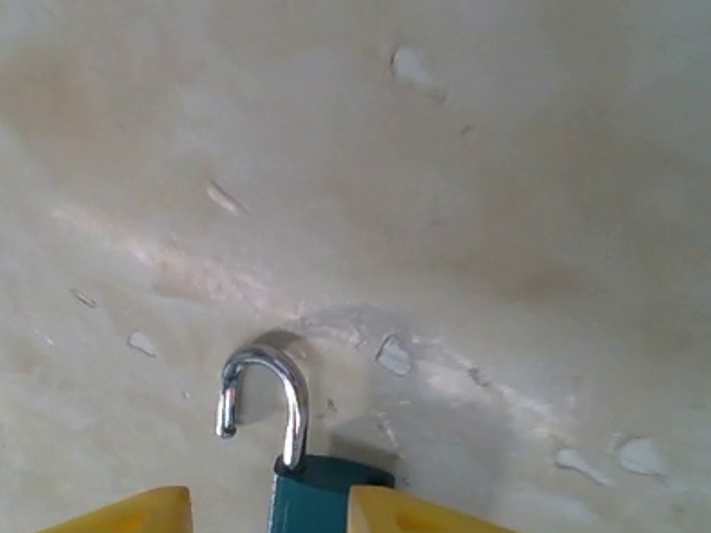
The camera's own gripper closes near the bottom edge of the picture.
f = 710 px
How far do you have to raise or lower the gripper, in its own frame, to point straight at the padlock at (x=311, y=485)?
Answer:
down 1.2 inches
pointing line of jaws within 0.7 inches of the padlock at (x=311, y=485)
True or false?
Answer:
false
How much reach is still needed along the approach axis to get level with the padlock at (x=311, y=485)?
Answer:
1.5 inches
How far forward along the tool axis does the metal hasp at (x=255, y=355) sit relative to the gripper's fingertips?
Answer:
2.1 inches
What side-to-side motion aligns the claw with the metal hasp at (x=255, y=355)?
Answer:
left 0.1 inches
